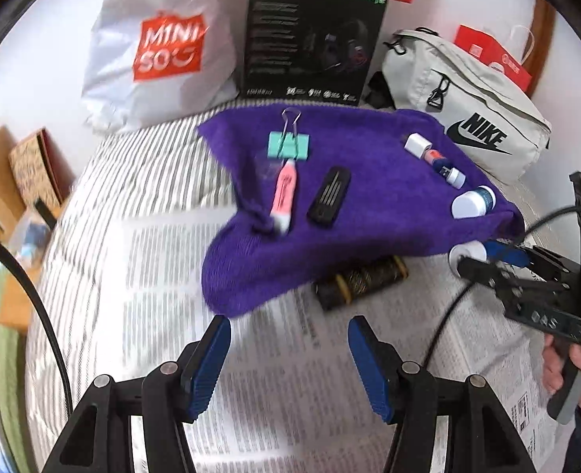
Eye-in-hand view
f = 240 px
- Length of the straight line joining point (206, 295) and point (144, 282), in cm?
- About 5.6 cm.
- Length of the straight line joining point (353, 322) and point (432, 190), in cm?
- About 22.8 cm.
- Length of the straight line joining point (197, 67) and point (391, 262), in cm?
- About 30.6 cm.
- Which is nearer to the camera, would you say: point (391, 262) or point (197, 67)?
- Point (391, 262).
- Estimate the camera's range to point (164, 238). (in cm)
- About 17.6 cm.
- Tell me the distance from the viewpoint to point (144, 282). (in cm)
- About 15.1 cm.
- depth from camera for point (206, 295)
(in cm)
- About 14.0 cm.
